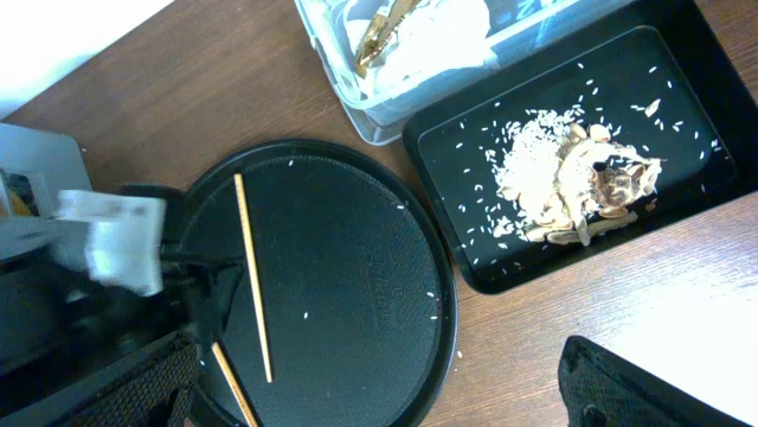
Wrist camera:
What lateral offset separates the black rectangular tray near (654, 34) from the gripper's fingertips in cm? Answer: 26.3 to the right
Estimate the vertical offset, in the gripper's frame, from the end-effector axis to the black rectangular tray near (654, 34). Measure in cm. Answer: 7.4 up
what's the forward distance to the black rectangular tray near (654, 34) from the fingertips along the gripper's axis
Measure in cm. Leave out the unit. Answer: 33.0
